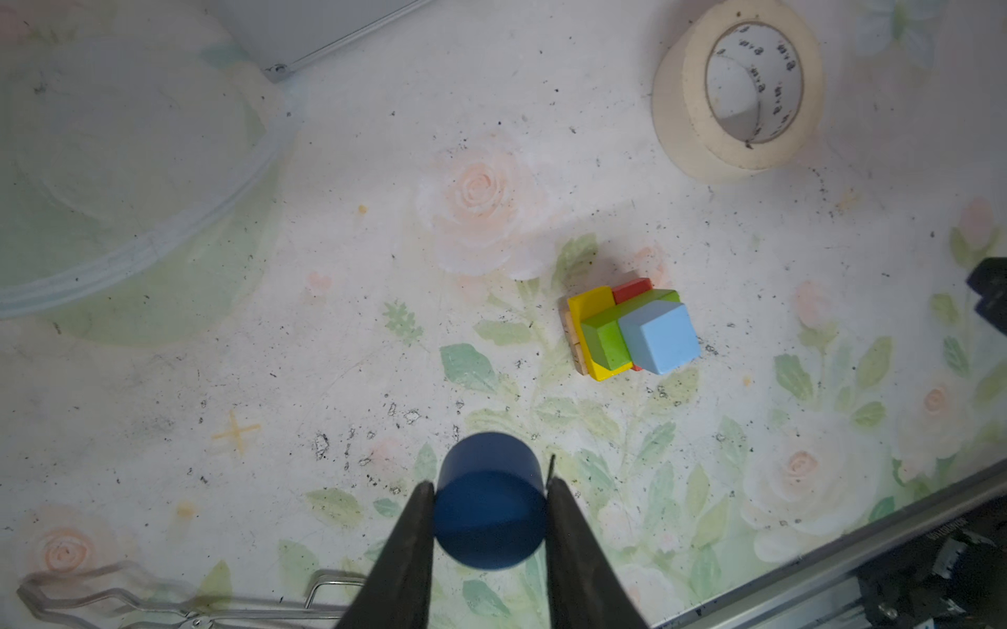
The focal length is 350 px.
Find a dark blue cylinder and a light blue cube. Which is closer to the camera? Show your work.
Dark blue cylinder: at (491, 499), depth ≈ 8.8 cm
Light blue cube: at (659, 335), depth ≈ 20.0 cm
Compare the depths: 8.8 < 20.0
Closer to the camera: dark blue cylinder
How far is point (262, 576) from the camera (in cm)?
26.7
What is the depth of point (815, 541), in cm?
33.0
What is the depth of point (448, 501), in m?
0.089
